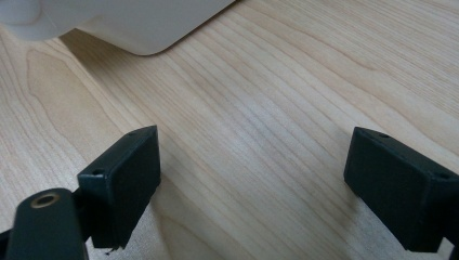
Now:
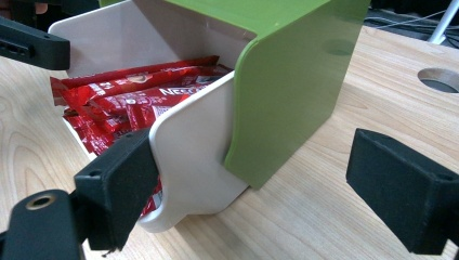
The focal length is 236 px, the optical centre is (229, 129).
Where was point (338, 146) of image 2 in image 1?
out of view
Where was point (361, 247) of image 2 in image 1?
[381, 44]
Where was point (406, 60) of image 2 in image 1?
out of view
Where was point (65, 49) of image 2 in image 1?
moved
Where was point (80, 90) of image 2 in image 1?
moved
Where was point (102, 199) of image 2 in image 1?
on the gripper
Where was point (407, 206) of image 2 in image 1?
on the gripper
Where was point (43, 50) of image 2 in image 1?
moved
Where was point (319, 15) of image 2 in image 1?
out of view
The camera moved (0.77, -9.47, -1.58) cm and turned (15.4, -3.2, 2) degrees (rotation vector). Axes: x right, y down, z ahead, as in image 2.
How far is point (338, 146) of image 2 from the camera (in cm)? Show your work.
Match in image 1: out of view, so can't triangulate
Depth by eye ≈ 21.5 cm
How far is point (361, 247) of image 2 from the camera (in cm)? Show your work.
Match in image 1: (381, 44)
Lens distortion: small
With the camera's turn undone = (381, 44) rotated by (-15.4, 3.2, -2) degrees = (388, 104)
Parallax in y = 104 − 247 = -143 px
Pixels from centre = 104 − 129 = -25 px
Depth = (focal length × move down − pixels from centre × move ahead) / parallax = (236 × (-9.47) − (-25) × (-1.58)) / (-143) = (-2234.92 − 39.5) / (-143) = -2274.42 / (-143) = 15.9 cm
